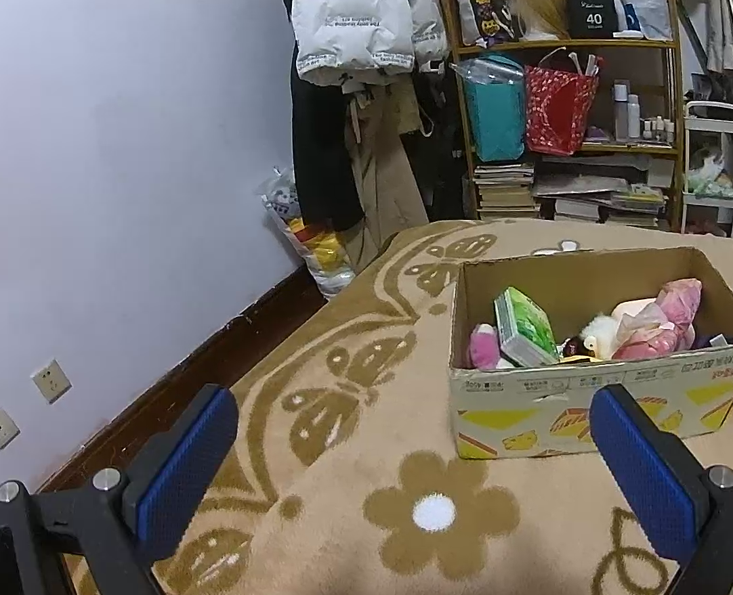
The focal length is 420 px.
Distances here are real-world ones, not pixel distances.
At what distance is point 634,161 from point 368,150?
33.07 inches

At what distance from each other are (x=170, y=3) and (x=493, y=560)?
1389 mm

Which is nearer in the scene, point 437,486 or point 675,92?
point 437,486

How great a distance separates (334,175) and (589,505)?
44.29 inches

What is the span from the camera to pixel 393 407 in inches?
15.56

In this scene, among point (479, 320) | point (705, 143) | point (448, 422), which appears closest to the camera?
point (448, 422)

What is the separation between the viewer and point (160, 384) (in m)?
1.114

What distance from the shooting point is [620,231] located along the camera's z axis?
0.594 metres

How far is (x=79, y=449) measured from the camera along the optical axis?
0.903 m

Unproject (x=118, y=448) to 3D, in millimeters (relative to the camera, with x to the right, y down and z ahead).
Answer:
(-720, 439, 991)

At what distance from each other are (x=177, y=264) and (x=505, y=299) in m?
1.019

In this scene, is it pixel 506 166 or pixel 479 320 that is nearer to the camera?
pixel 479 320

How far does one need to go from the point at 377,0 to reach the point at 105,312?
1055mm

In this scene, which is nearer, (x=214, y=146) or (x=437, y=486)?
(x=437, y=486)

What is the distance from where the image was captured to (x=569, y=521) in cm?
25.2

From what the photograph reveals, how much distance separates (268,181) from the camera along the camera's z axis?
132.0 centimetres

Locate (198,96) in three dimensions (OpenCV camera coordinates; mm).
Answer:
(-513, -576, 1062)

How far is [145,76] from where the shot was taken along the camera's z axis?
91.4 centimetres

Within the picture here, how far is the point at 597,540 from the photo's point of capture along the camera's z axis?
231mm

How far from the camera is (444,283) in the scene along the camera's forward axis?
1.943 ft

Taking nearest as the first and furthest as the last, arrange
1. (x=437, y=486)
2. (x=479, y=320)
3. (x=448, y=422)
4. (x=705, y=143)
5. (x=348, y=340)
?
1. (x=437, y=486)
2. (x=448, y=422)
3. (x=479, y=320)
4. (x=348, y=340)
5. (x=705, y=143)

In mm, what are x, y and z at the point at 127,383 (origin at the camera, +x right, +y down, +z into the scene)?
(-685, 252, 1035)

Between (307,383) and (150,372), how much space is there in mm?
861
